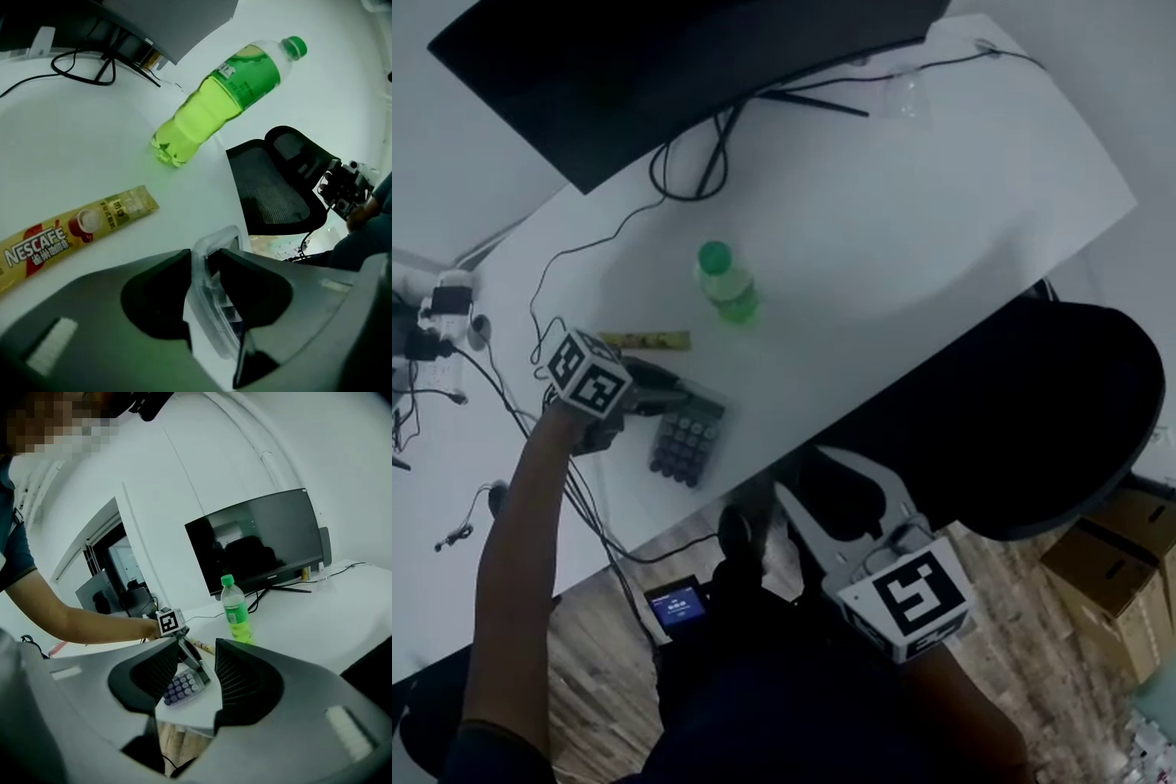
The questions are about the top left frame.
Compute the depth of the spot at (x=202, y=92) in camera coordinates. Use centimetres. 10 centimetres
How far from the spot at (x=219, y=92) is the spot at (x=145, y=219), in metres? 0.14 metres
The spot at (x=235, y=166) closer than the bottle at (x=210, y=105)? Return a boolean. false
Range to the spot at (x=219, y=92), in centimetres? 10 centimetres
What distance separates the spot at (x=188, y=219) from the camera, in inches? 6 inches
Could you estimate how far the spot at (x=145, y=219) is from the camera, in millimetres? 102 millimetres
